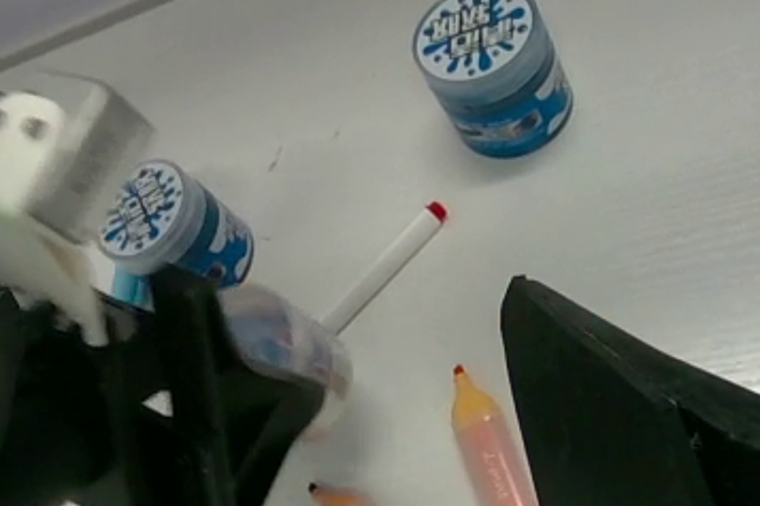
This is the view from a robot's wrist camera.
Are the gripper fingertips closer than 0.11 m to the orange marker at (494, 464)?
no
